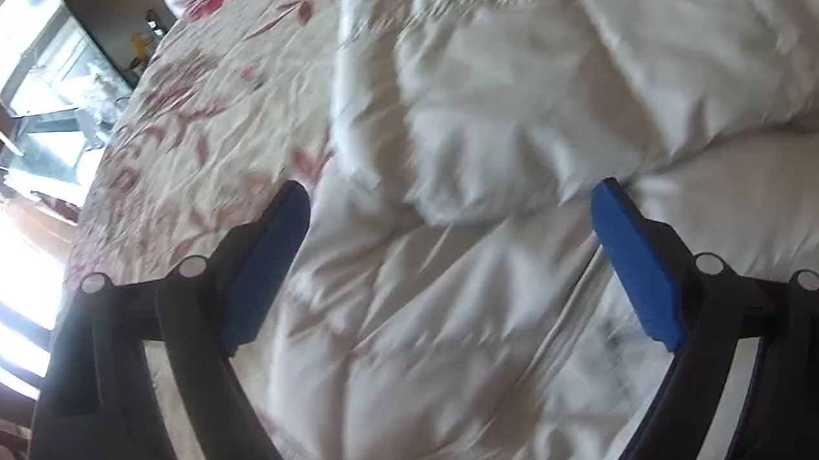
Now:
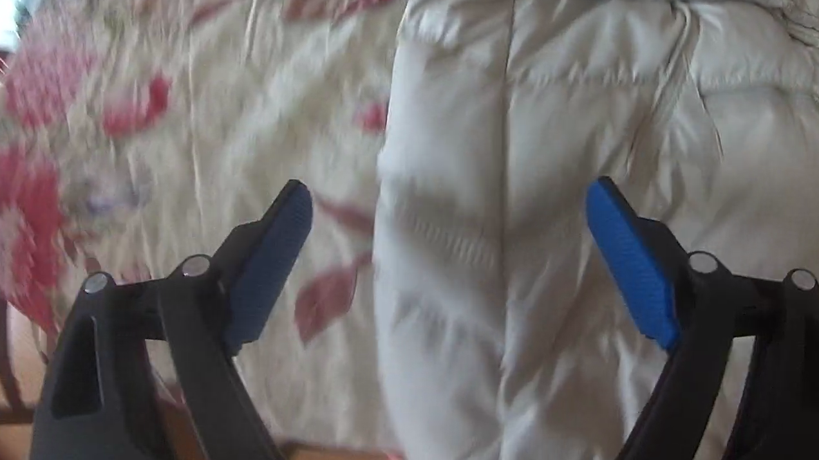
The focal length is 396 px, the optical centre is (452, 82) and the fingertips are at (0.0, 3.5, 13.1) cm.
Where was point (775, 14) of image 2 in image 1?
[785, 128]
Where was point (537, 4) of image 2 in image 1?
[407, 251]
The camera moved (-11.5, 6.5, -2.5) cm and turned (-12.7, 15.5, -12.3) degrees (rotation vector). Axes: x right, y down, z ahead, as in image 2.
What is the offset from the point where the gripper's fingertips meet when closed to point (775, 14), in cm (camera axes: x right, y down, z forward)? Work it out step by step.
Match in image 1: (785, 128)
Lens distortion: too large to triangulate
Depth by eye ≈ 20.7 cm
Right of the camera ≈ 22.8 cm
Down from the camera ≈ -4.8 cm
From the fingertips = (right, down, depth) - fingertips = (22.8, -4.8, 20.7) - (0.0, 3.5, 13.1) = (22.8, -8.3, 7.6) cm
If I closed now, would that point be between the fingertips? no
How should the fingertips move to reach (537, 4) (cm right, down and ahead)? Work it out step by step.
Match in image 1: (407, 251)
Lens distortion: small
Corrected for the turn = (407, 251) rotated by (12.7, -15.5, 12.3) degrees = (272, 139)
Parallax in x = 272 - 537 = -265 px
Pixels from centre = 272 - 452 = -180 px
Depth = (focal length * move right - pixels from centre * move ahead) / parallax = (396 * (-11.5) - (-180) * (-2.5)) / (-265) = (-4554 - 450) / (-265) = -5004 / (-265) = 18.9 cm
Right of the camera ≈ 4.2 cm
Down from the camera ≈ -3.9 cm
From the fingertips = (right, down, depth) - fingertips = (4.2, -3.9, 18.9) - (0.0, 3.5, 13.1) = (4.2, -7.4, 5.8) cm
If I closed now, would that point be between the fingertips? no
